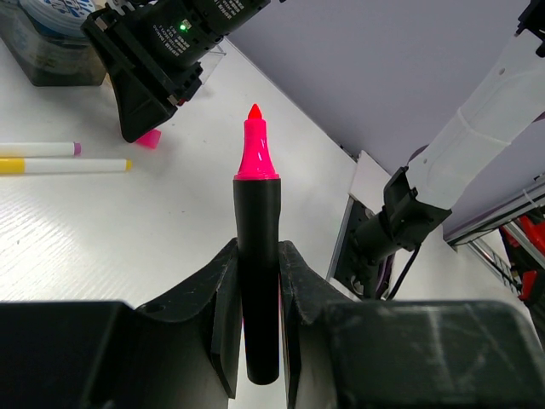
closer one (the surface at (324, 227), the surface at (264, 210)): the surface at (264, 210)
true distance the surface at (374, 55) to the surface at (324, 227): 0.371 metres
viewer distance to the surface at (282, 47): 0.683 metres
